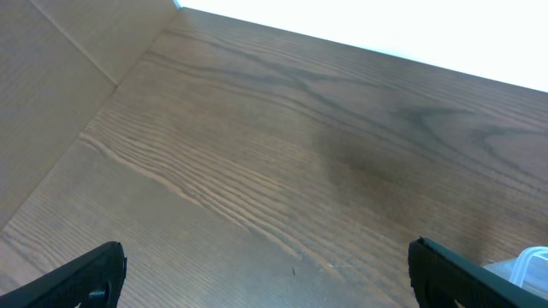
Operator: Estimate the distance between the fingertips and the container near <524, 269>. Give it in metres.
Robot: 0.245
